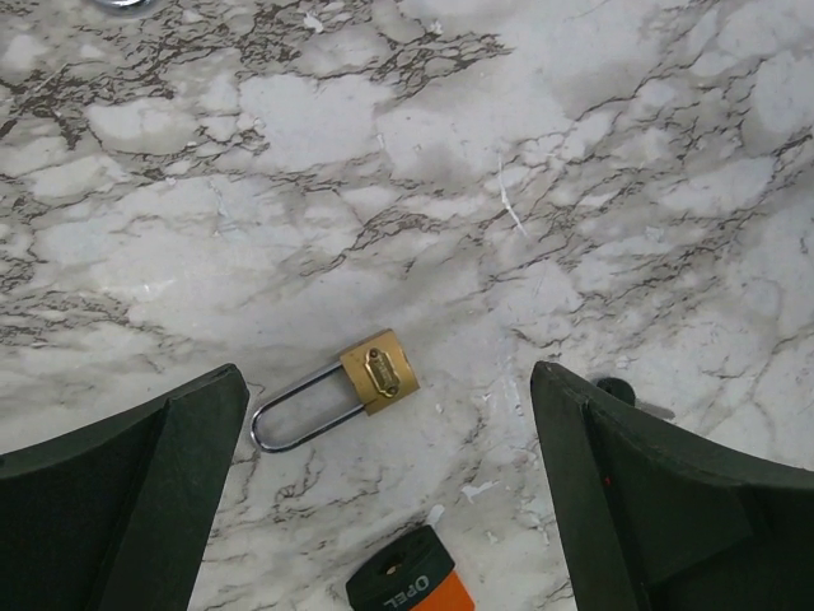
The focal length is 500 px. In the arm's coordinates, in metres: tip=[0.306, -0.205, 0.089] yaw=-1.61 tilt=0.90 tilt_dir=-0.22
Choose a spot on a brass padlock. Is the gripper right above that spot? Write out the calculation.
Brass padlock: at (379, 372)
Spot straight below the gripper: (360, 357)
Gap right in the image ≈ 0.007 m
Gap up in the image ≈ -0.006 m
Image right, in the arm's axes = (cos(yaw), sin(yaw)) = (cos(-1.61), sin(-1.61)) = (-0.039, -0.999)
Image up, in the arm's axes = (-sin(yaw), cos(yaw)) = (0.999, -0.039)
Move = gap right × image right + gap up × image up = 0.007 × (-0.039, -0.999) + (-0.006) × (0.999, -0.039) = (-0.006, -0.007) m
Goal = tip + move = (0.306, -0.205) + (-0.006, -0.007) = (0.300, -0.212) m
Length of the move = √((-0.006)² + (-0.007)²) = 0.009 m
Lined up (within 0.02 m)? 0.009 < 0.02, so yes
